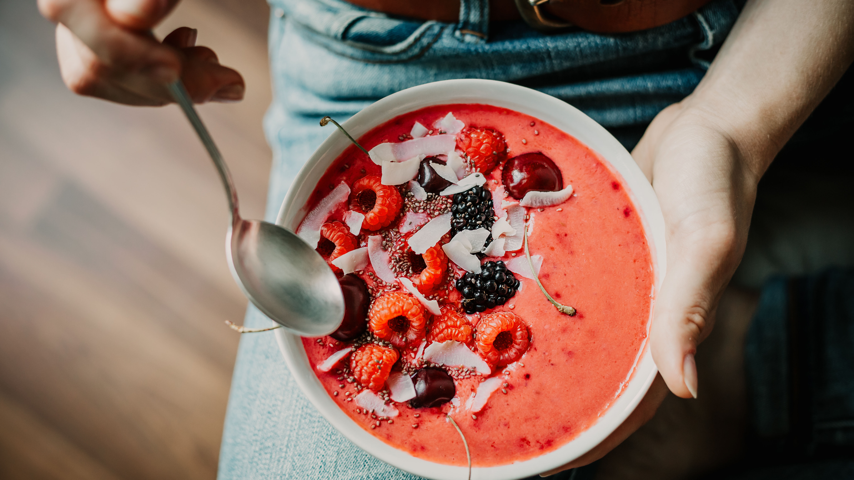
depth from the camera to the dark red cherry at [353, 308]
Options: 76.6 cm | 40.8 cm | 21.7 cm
21.7 cm
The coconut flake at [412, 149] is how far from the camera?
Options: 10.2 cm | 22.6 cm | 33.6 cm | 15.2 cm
22.6 cm
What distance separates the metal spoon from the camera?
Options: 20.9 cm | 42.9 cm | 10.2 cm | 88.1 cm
20.9 cm
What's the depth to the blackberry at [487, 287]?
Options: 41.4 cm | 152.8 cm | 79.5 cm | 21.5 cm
21.5 cm
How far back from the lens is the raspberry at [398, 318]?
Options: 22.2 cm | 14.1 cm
22.2 cm
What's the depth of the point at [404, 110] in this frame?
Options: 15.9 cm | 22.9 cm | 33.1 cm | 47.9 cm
22.9 cm
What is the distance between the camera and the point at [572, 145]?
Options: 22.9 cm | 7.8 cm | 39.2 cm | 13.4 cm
22.9 cm
